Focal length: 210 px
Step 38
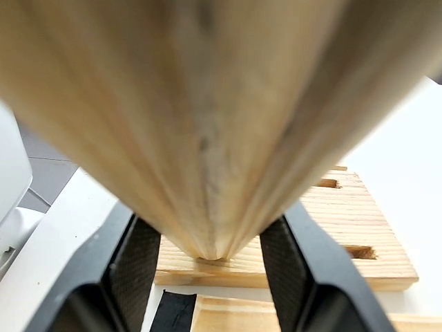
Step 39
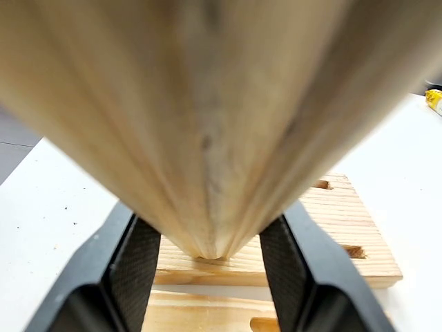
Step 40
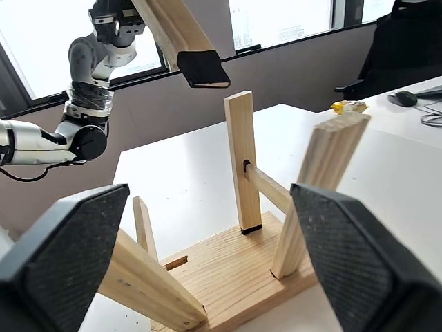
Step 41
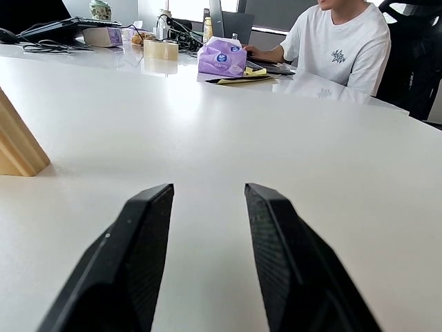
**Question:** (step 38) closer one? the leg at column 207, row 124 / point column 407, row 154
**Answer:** leg at column 207, row 124

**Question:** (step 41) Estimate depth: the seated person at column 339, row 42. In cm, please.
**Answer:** 84.4

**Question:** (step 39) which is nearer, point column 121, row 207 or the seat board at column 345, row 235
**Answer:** point column 121, row 207

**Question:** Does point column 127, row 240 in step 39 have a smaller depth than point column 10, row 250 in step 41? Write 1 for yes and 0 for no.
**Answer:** 1

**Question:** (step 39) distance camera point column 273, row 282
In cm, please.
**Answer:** 7.5

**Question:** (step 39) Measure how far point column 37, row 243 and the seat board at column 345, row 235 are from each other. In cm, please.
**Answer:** 25.3

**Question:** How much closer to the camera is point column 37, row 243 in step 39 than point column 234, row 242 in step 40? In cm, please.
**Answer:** 16.6

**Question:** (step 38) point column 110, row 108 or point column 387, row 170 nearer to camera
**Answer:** point column 110, row 108

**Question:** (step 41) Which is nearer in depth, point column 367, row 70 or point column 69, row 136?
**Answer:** point column 69, row 136

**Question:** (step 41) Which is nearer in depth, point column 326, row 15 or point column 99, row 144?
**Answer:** point column 99, row 144

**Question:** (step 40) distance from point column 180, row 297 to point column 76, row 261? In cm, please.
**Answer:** 15.8

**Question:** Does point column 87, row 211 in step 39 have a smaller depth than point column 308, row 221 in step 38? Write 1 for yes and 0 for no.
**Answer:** 0

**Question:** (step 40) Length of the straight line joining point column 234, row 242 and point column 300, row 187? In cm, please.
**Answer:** 27.3

